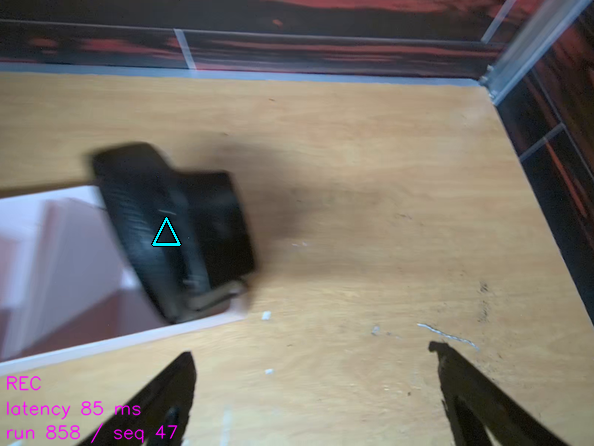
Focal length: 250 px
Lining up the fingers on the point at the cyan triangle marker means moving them 78 mm to the left and 23 mm up.
